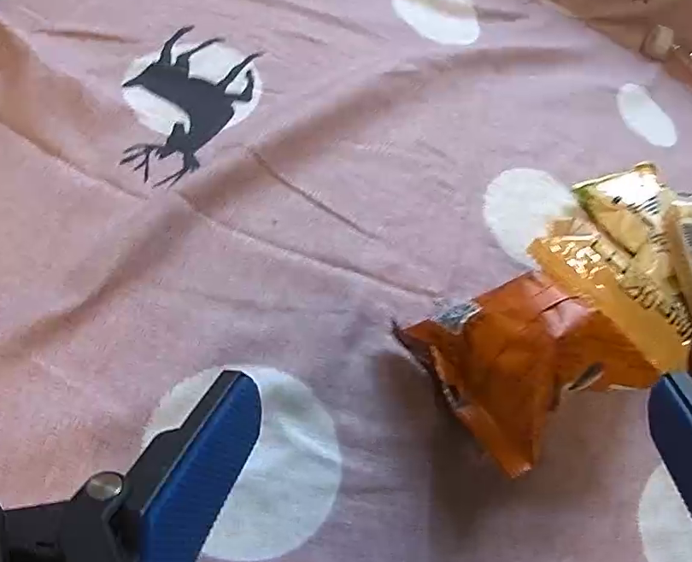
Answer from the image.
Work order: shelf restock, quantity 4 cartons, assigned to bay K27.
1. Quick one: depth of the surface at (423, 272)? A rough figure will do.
23 centimetres.
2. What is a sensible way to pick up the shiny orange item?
Grip it gently so that it isn't crushed or torn.
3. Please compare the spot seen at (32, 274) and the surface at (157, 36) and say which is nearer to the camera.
The spot seen at (32, 274).
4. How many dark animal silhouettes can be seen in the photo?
There is one dark animal silhouette.
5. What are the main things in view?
Crumpled packets, a patterned pink cloth and blue-and-black gripper fingers.
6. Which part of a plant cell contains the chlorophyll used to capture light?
The chloroplasts contain the chlorophyll.
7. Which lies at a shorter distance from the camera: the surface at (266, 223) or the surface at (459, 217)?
The surface at (266, 223).
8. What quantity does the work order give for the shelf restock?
The work order gives a quantity of 4 cartons.
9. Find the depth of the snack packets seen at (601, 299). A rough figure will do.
18 centimetres.
